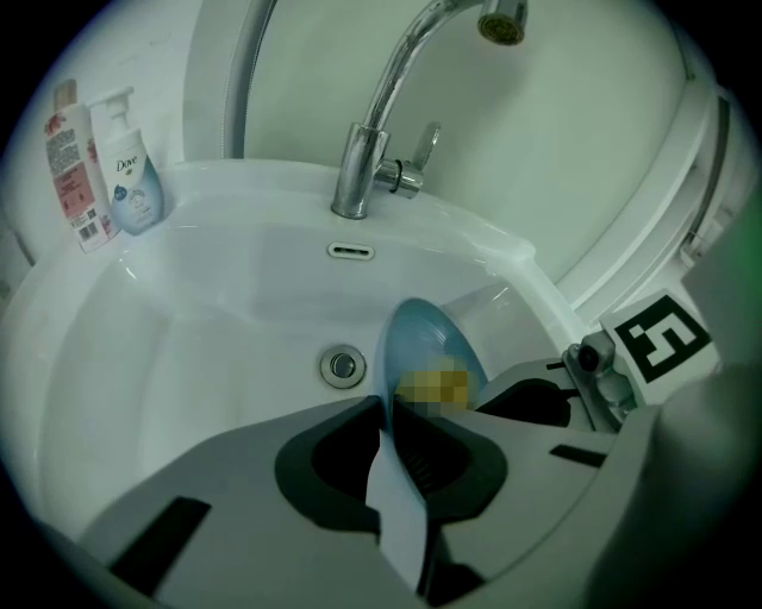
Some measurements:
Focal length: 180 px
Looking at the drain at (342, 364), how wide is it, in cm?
6.1 centimetres
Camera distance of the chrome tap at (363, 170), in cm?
16.8 centimetres
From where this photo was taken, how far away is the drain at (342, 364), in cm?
23.8 centimetres
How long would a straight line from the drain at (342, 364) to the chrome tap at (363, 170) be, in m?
0.242 metres
